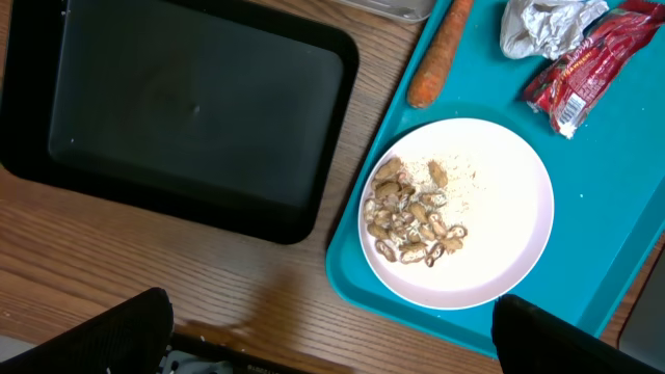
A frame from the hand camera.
- When the plate at [497, 191] is dragged toward the photo's centre, which side of it leads, left or right?
[1] left
[2] right
- [1]
- If someone accidentally deleted half the image and the red crinkled snack wrapper survived, which half went, left or right?
[1] left
[2] right
- [1]
